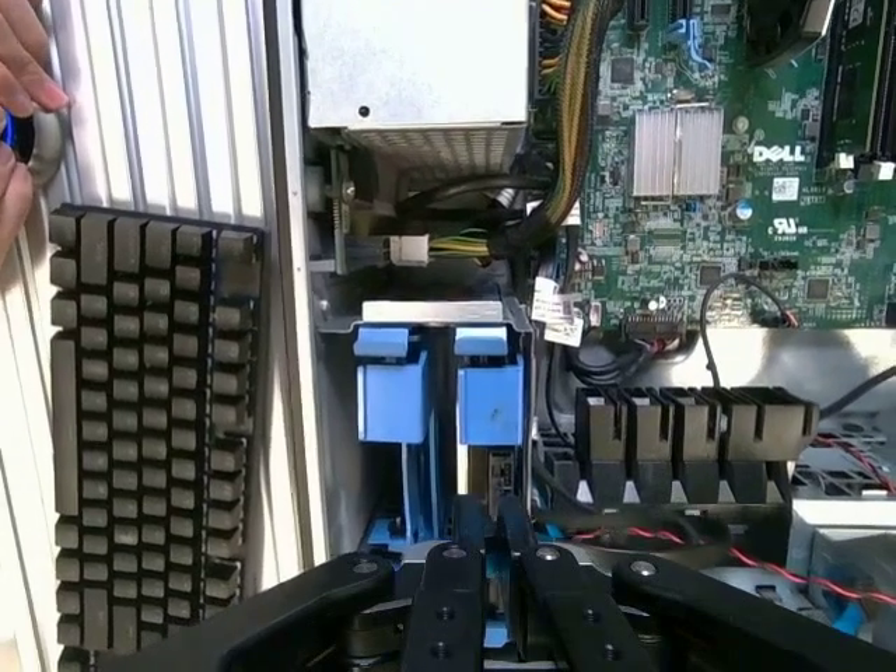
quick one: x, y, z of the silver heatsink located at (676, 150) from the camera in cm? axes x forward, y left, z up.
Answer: (28.2, -11.8, 9.9)
